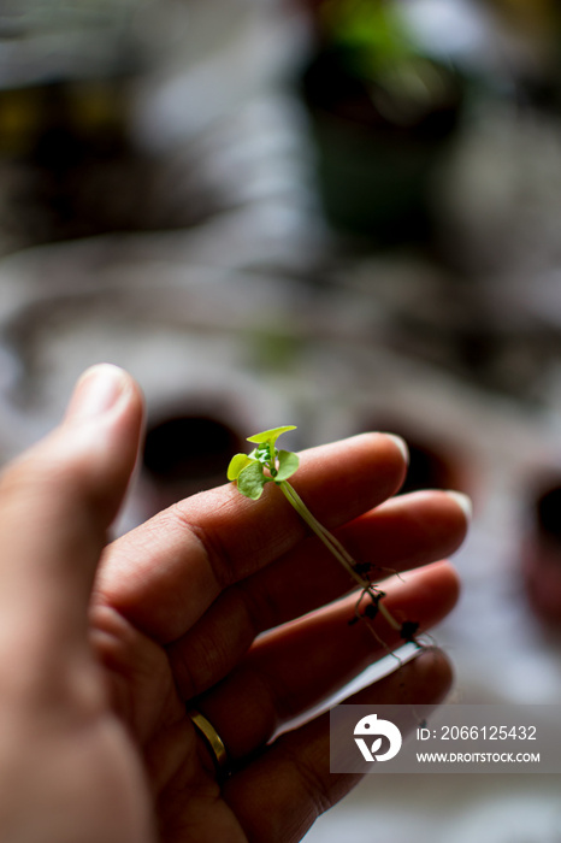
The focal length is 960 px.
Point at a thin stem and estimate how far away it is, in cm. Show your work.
Position in the image: (334, 547)
Edge pixels: (281, 481), (399, 629)
Apparent size = sqrt((399 - 281)^2 + (629 - 481)^2) = 189 px
True size ≈ 4.2 cm
Distance = focal length * true size / apparent size = 960 * 4.2 / 189 = 21.3 cm
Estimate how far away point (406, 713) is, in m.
0.222
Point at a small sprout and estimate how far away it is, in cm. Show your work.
Position in the image: (281, 473)
Edge pixels: (249, 437), (415, 642)
Apparent size = sqrt((415 - 249)^2 + (642 - 437)^2) = 264 px
True size ≈ 5.6 cm
Distance = focal length * true size / apparent size = 960 * 5.6 / 264 = 20.4 cm
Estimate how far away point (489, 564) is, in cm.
28.4
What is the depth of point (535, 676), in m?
0.261
